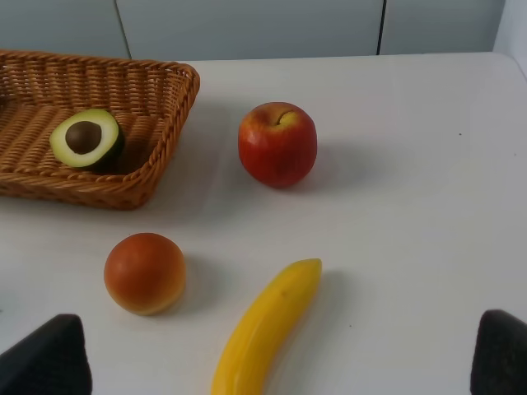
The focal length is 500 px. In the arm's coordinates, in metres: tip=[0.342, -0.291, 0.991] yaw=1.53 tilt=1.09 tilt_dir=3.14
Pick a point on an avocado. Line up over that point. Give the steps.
Avocado: pixel (86, 141)
Spot straight below the gripper: below the image
Error right in the image: about -0.184 m
Error up in the image: about 0.313 m
Image right, in the arm's axes = (cos(yaw), sin(yaw)) = (cos(1.53), sin(1.53)) = (0.041, 0.999)
Image up, in the arm's axes = (-sin(yaw), cos(yaw)) = (-0.999, 0.041)
Move = error right * image right + error up * image up = -0.184 * (0.041, 0.999) + 0.313 * (-0.999, 0.041) = (-0.320, -0.171) m
Goal = tip + move = (0.342, -0.291) + (-0.320, -0.171) = (0.022, -0.462) m
Length of the move = sqrt((-0.320)^2 + (-0.171)^2) = 0.363 m
Lined up to begin with (within 0.02 m)? 0.363 >= 0.02, so no
